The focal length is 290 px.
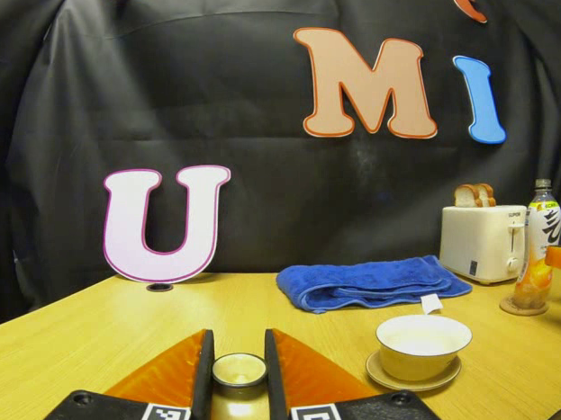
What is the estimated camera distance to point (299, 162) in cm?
61.6

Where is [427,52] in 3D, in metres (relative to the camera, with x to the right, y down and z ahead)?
(0.422, -0.477, 0.606)

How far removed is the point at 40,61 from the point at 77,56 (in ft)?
0.366

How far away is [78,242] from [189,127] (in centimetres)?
40.4

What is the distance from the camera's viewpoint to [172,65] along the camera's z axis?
0.573 meters

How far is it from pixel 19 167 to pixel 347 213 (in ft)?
2.597

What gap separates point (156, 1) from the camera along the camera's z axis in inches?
22.10

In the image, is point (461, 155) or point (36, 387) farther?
point (461, 155)

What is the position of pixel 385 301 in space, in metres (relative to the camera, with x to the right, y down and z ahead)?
(0.166, 0.158, 0.404)

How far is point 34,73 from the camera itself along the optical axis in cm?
46.1

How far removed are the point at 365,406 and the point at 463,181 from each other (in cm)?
74.0

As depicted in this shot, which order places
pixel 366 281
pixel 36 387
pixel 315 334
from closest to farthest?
pixel 36 387, pixel 315 334, pixel 366 281

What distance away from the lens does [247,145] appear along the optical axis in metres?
0.607

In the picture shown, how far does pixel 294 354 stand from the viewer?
4.58 inches

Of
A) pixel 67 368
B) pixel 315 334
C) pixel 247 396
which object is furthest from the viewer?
pixel 315 334

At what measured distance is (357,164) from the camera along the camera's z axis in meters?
0.619

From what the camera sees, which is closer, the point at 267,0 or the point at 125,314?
the point at 125,314

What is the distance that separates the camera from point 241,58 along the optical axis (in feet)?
1.897

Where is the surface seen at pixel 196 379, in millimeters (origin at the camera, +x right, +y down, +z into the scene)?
(-29, 73, 88)

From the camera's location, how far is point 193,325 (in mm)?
336

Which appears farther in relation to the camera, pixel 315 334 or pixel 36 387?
pixel 315 334

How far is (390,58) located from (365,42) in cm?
7.8

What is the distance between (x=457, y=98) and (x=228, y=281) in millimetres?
780
